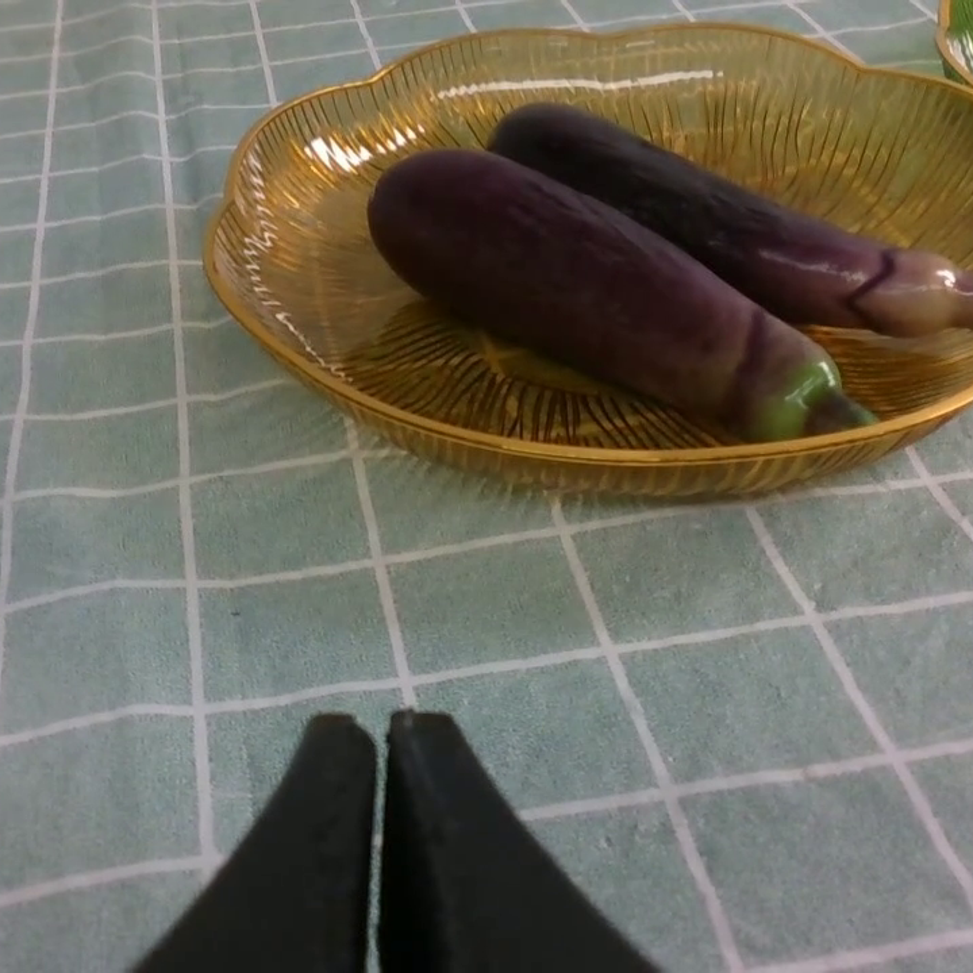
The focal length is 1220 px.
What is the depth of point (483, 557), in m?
0.305
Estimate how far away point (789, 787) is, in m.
0.251
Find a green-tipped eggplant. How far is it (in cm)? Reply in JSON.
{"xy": [591, 292], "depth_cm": 33.3}
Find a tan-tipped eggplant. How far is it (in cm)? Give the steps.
Position in the image: (726, 222)
Edge pixels: (490, 139), (967, 329)
Span in pixels = sqrt((967 - 490)^2 + (329 - 139)^2) = 513 px
Real span: about 15.2 cm
Depth = focal length * real span / span in pixels = 1220 * 15.2 / 513 = 36.1 cm
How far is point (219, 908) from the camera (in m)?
0.081
